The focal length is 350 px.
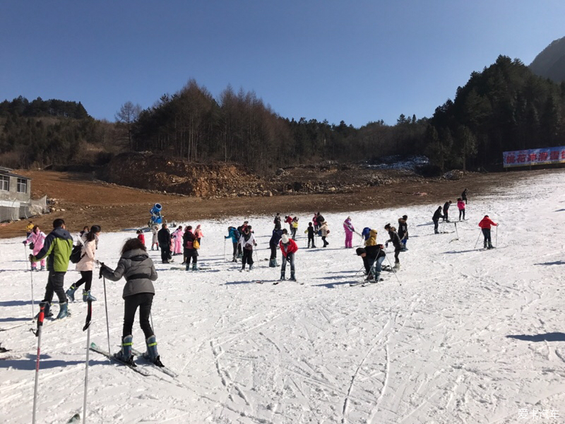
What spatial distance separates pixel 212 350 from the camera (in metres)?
5.76

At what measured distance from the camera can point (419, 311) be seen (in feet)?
25.2

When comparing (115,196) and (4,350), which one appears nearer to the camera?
(4,350)

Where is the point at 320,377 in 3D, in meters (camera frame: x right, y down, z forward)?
(0.54, 2.30, 4.89)

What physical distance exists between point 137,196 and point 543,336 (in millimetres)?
41025

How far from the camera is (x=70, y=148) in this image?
6662 centimetres

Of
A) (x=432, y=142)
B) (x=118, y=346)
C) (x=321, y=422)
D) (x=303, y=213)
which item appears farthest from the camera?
(x=432, y=142)

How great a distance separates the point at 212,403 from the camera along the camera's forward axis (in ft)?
13.7

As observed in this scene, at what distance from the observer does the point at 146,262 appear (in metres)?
5.07

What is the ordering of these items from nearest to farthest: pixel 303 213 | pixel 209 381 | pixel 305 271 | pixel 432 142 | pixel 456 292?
pixel 209 381 < pixel 456 292 < pixel 305 271 < pixel 303 213 < pixel 432 142

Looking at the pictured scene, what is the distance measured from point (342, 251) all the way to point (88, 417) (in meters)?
13.5

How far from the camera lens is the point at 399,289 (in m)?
9.59

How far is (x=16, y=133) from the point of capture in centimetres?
7425

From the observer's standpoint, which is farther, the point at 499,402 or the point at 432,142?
the point at 432,142

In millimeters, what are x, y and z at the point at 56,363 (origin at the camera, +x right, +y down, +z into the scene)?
(-3281, 2196, 5098)

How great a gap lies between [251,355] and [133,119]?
2459 inches

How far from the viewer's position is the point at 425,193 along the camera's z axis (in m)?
35.8

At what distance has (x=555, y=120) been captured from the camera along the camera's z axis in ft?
187

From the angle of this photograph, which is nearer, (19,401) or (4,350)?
(19,401)

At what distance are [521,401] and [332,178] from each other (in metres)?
48.8

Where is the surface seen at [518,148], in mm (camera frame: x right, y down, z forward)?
(40708, -10892, 60594)

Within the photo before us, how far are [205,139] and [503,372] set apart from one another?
53.7 meters

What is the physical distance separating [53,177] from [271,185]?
30.8 m
